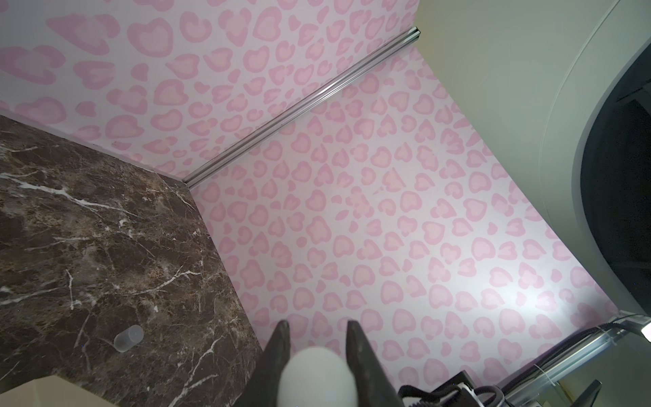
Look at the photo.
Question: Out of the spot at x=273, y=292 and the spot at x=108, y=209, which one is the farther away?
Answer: The spot at x=273, y=292.

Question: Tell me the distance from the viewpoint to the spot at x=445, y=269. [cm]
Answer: 72.4 centimetres.

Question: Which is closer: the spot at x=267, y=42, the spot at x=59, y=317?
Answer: The spot at x=59, y=317.

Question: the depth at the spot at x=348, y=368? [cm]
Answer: 7.6 centimetres.

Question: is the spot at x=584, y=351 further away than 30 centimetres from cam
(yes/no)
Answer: Yes.

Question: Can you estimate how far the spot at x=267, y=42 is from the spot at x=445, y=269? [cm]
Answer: 78.8 centimetres.

